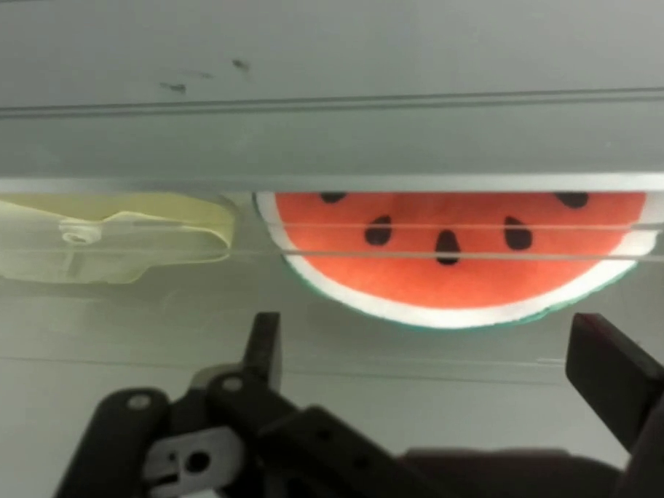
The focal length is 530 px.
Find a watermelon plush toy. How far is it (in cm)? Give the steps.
Pixel: (455, 285)
Endpoints: (287, 260), (636, 260)
Apparent size = 636 - 287 = 349 px
Actual size ~ 11.0 cm
Depth = focal length * actual size / apparent size = 530 * 11.0 / 349 = 16.7 cm
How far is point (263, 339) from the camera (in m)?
0.137
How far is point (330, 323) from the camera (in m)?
0.255
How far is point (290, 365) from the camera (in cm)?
24.9
